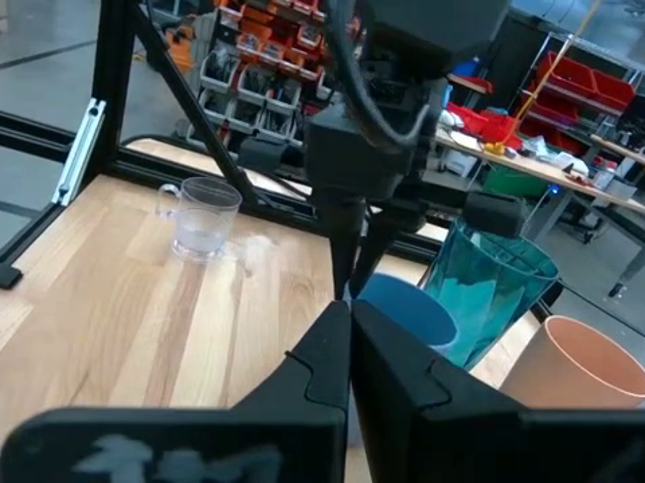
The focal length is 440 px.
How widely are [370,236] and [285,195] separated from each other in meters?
0.465

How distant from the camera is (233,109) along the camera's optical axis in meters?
2.137

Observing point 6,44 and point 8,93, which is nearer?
point 8,93

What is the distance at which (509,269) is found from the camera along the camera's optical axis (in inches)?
12.69

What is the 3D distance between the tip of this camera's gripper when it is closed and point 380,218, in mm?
171

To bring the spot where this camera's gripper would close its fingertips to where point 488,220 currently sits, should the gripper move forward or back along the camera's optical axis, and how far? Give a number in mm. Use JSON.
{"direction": "forward", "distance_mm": 141}

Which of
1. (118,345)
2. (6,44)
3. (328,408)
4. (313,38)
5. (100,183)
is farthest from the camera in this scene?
(6,44)

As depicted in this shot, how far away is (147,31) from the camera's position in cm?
53.2

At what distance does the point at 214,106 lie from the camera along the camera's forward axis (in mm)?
2136

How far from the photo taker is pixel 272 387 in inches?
2.45

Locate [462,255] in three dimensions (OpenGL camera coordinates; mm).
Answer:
(109, -11, -343)

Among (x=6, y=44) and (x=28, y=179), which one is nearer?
(x=28, y=179)

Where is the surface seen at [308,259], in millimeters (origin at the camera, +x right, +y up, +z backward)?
(-21, -26, -623)

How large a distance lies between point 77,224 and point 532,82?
5017mm

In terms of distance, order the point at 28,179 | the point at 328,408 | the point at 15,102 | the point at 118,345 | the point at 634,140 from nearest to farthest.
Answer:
the point at 328,408 → the point at 118,345 → the point at 28,179 → the point at 15,102 → the point at 634,140

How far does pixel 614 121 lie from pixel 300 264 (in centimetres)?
480.9

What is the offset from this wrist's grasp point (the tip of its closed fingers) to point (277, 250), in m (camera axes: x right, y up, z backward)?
(-0.070, 0.007, -0.505)

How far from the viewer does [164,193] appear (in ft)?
2.087

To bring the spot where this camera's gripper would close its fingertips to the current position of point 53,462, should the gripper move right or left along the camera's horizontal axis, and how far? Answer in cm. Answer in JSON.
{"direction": "left", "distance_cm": 2.8}

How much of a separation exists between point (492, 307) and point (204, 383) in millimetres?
250

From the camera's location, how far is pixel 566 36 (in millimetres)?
4400

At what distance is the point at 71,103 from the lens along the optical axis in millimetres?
2834

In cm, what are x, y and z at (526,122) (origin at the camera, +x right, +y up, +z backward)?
(211.9, 124.1, -462.0)

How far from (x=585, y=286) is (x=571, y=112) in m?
2.206

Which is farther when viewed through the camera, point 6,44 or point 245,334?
point 6,44

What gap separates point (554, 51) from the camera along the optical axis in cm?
444.8

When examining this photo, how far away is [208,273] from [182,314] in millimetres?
84
